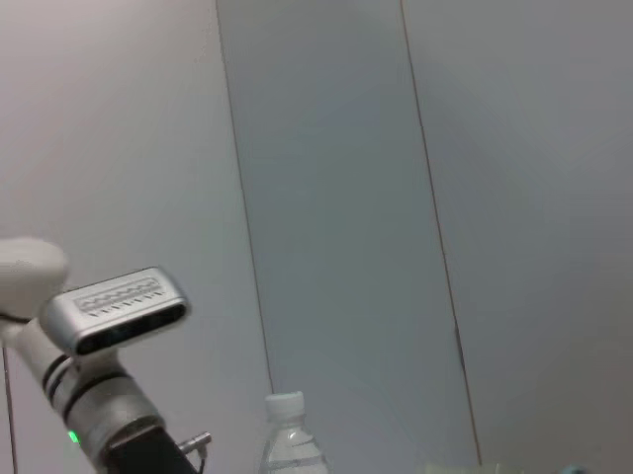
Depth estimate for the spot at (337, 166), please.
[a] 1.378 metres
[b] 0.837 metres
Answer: [b] 0.837 metres
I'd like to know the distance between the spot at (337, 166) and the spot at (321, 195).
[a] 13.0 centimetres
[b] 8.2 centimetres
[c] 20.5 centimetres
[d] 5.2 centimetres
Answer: [d] 5.2 centimetres
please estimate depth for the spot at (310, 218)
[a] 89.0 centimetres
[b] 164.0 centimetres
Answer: [a] 89.0 centimetres
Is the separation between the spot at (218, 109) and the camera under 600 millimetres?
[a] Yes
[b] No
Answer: [b] No
